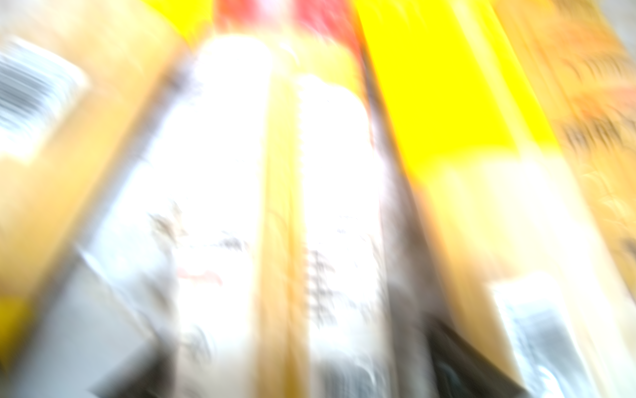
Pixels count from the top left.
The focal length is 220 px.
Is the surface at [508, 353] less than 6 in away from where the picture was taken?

yes

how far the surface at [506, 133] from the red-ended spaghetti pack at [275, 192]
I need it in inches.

4.1

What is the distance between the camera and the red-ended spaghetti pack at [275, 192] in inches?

3.3

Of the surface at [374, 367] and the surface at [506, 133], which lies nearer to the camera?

surface at [374, 367]

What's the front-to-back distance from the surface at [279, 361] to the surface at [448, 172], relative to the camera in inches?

1.0

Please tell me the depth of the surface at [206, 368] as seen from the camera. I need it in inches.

2.6

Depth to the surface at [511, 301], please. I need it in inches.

3.1

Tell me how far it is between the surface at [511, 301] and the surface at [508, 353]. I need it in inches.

0.6

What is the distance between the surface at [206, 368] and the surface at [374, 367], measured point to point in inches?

2.2

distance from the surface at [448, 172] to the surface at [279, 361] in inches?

3.7

